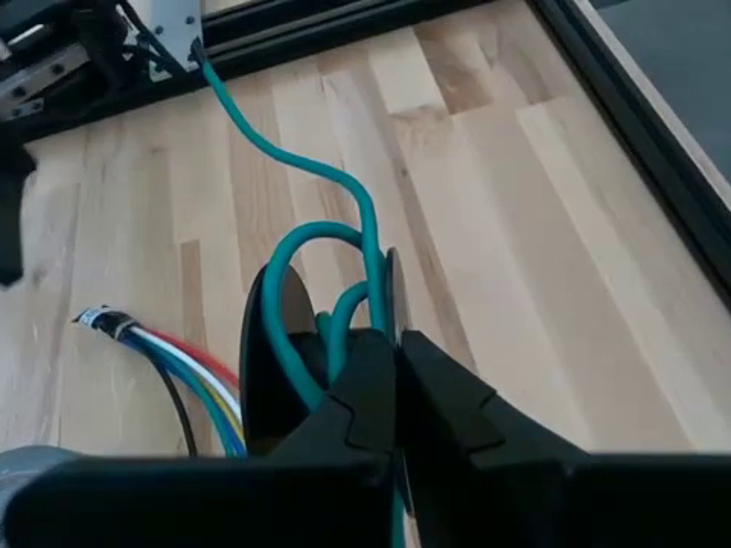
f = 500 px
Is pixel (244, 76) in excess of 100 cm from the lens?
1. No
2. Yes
1.

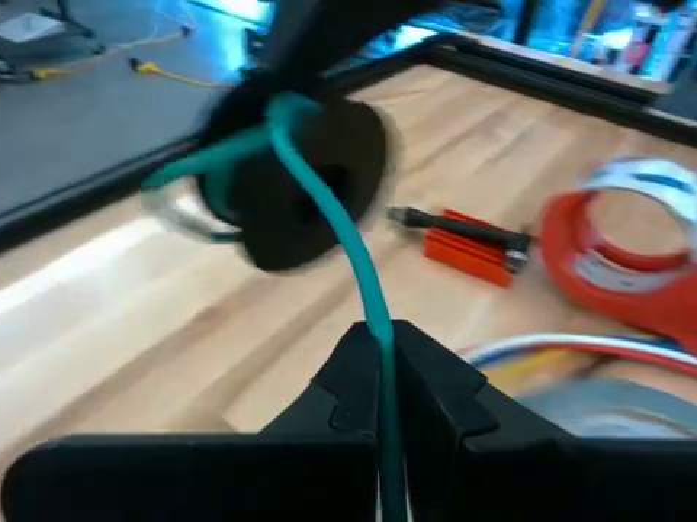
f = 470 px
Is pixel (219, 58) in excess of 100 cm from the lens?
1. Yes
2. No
1.

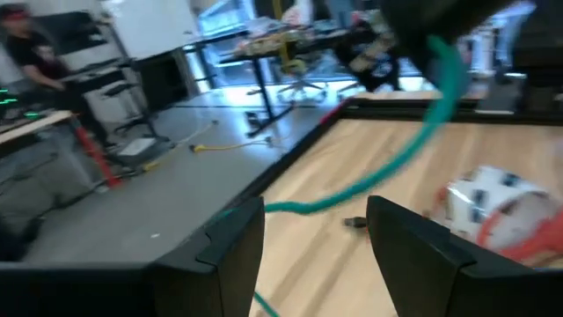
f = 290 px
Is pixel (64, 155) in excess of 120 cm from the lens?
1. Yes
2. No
1.

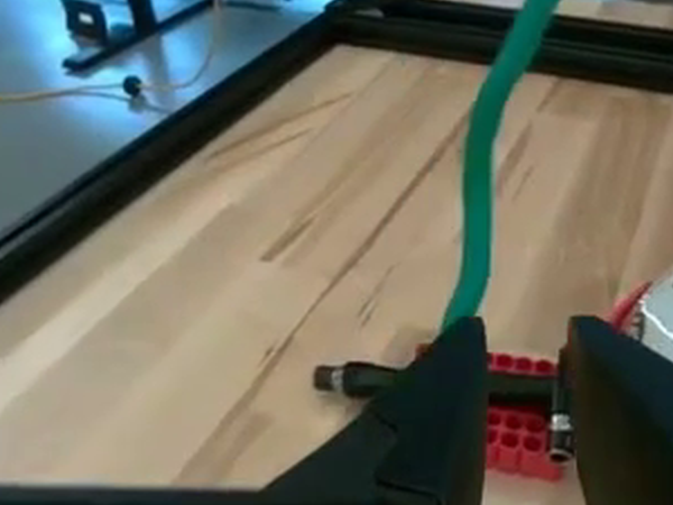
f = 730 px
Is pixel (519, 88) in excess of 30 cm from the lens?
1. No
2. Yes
2.

